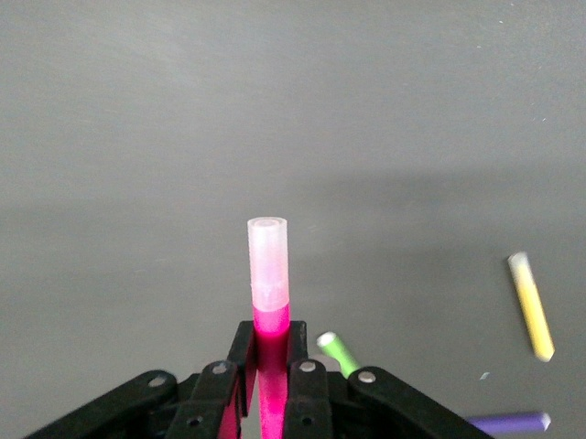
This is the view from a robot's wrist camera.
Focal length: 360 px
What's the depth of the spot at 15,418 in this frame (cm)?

Around 43.9 cm.

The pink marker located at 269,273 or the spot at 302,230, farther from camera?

The spot at 302,230.

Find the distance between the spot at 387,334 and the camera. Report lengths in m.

Around 0.388 m.

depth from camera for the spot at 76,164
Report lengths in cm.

Around 34.0 cm.

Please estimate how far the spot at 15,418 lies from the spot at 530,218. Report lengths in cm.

Around 63.6 cm.

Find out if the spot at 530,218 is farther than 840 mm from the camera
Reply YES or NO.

NO.

